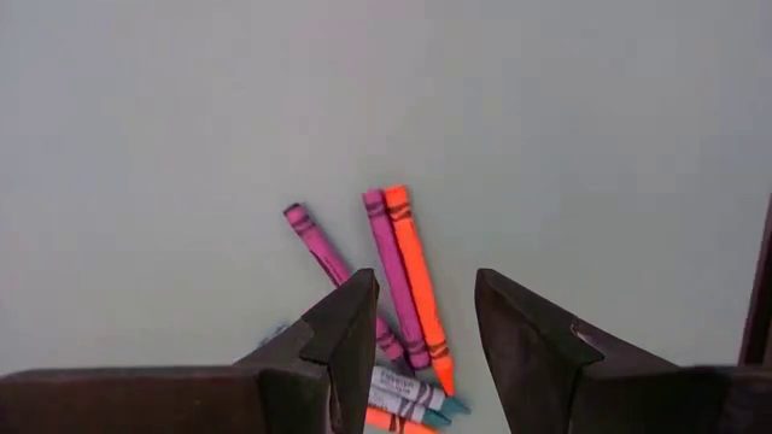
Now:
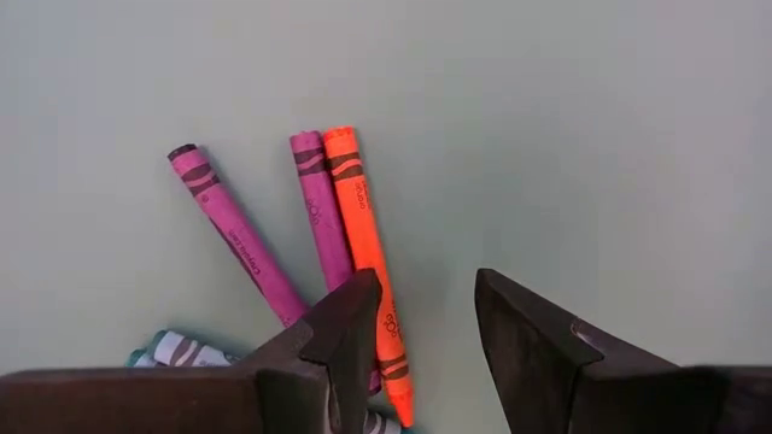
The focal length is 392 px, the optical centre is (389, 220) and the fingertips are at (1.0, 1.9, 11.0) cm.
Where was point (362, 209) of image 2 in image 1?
[413, 239]
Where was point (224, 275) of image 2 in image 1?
[318, 288]
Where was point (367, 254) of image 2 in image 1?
[415, 270]
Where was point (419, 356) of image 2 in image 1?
[457, 341]
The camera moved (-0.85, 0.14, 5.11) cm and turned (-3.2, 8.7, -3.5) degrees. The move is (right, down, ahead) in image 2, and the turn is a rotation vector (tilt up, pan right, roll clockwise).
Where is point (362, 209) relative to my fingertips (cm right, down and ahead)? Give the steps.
Same point in image 1: (413, 239)
Lens distortion: small
Corrected for the turn = (413, 239) rotated by (3.2, -8.7, 3.5) degrees = (353, 217)
Disparity in x = 353 - 362 = -9 px, too small to triangulate
Depth ≈ 10.9 cm
Right of the camera = (x - centre x) × depth / focal length = (362 - 389) × 10.9 / 392 = -0.8 cm
Down from the camera = (y - centre y) × depth / focal length = (209 - 220) × 10.9 / 392 = -0.3 cm
From the fingertips = (right, down, depth) - fingertips = (-0.8, -0.3, 10.9) - (1.0, 1.9, 11.0) = (-1.8, -2.2, -0.1) cm
Between the fingers? no
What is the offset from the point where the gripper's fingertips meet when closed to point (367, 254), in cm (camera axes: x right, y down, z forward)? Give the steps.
Same point in image 1: (415, 270)
Lens distortion: small
Corrected for the turn = (415, 270) rotated by (3.2, -8.7, 3.5) degrees = (353, 248)
Disparity in x = 353 - 367 = -14 px
Pixels from centre = 353 - 389 = -36 px
Depth = (focal length × move right - pixels from centre × move ahead) / disparity = (392 × (-0.85) - (-36) × 5.11) / (-14) = (-333.2 - (-183.96)) / (-14) = -149.24 / (-14) = 10.7 cm
Right of the camera = (x - centre x) × depth / focal length = (367 - 389) × 10.7 / 392 = -0.6 cm
Down from the camera = (y - centre y) × depth / focal length = (254 - 220) × 10.7 / 392 = 0.9 cm
From the fingertips = (right, down, depth) - fingertips = (-0.6, 0.9, 10.7) - (1.0, 1.9, 11.0) = (-1.6, -1.0, -0.3) cm
Between the fingers? maybe
